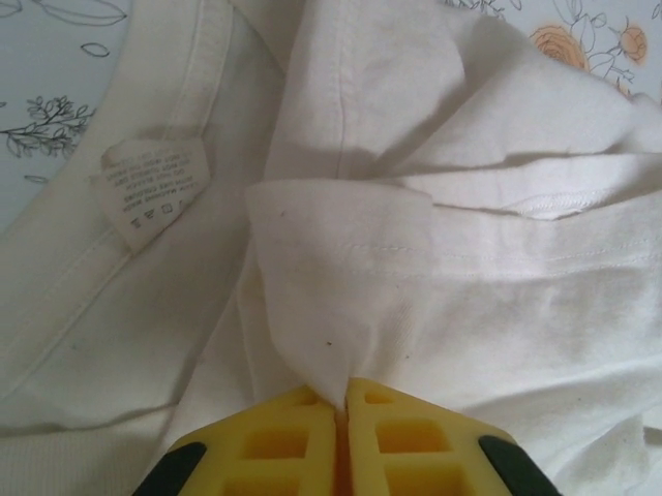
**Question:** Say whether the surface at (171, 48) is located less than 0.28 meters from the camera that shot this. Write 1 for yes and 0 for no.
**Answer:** 1

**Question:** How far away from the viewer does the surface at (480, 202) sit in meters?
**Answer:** 0.133 meters

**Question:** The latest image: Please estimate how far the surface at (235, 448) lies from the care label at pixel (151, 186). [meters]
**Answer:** 0.080 meters

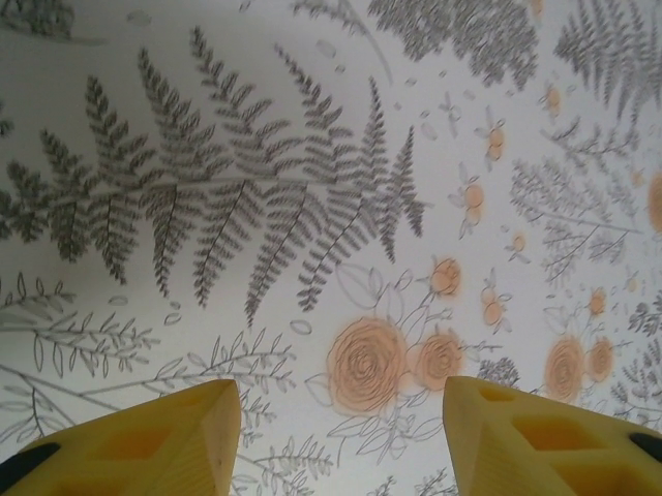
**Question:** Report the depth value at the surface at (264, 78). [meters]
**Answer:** 0.146 meters

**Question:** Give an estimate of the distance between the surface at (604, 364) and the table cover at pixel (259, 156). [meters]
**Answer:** 0.262 meters

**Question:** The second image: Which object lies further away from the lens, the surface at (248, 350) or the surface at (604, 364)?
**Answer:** The surface at (604, 364)

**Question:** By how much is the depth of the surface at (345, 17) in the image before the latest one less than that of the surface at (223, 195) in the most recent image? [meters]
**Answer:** 0.023 meters

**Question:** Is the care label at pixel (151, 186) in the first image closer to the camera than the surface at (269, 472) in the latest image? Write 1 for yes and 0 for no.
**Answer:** 1

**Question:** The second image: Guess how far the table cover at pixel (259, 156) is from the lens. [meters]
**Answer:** 0.145 meters

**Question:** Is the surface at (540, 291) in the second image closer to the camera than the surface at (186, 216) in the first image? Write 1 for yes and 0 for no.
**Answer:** 0

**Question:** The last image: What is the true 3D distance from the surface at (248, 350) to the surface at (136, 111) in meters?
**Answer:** 0.087 meters

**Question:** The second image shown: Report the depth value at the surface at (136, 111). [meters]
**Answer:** 0.124 meters

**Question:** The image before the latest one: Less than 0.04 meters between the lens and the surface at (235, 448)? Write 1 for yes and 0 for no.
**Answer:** 0

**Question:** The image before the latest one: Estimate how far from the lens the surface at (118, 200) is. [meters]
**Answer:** 0.109 meters

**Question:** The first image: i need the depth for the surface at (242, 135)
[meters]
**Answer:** 0.128 meters

